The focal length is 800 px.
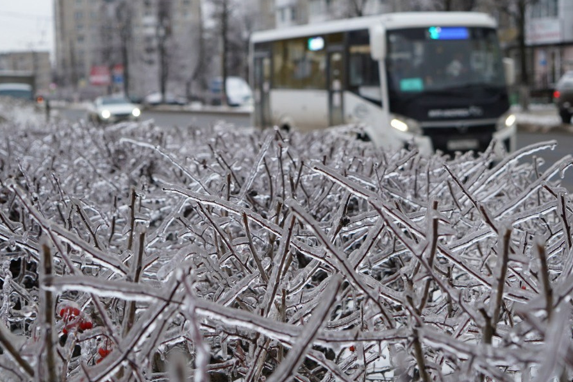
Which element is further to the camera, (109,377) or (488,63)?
(488,63)

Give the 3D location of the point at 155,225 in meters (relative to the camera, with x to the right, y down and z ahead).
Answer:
(-0.59, 0.15, 3.65)

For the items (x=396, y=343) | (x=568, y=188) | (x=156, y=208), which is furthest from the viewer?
(x=568, y=188)

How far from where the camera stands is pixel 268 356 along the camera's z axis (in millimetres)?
2025

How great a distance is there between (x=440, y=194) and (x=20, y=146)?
3939 mm

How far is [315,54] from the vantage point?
54.0ft

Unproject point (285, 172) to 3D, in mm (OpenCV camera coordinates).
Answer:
(-4, -78, 3303)

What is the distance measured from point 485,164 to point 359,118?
1136cm

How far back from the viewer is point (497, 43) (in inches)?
580

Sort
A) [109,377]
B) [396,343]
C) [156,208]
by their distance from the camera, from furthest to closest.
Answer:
1. [156,208]
2. [396,343]
3. [109,377]

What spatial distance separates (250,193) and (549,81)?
53342 mm

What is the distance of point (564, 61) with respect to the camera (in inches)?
2031

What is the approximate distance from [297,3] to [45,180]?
7761 cm

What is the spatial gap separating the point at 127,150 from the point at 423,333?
4.24m

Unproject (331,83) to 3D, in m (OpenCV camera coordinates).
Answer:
(0.88, -2.11, 15.64)

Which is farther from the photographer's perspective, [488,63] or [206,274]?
[488,63]

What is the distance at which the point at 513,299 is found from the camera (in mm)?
1624

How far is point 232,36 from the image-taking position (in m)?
77.3

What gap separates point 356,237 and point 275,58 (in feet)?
52.6

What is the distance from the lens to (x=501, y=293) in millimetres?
1353

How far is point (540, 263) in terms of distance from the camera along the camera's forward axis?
1227mm

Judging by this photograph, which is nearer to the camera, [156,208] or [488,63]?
[156,208]

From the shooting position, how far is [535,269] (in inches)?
61.9
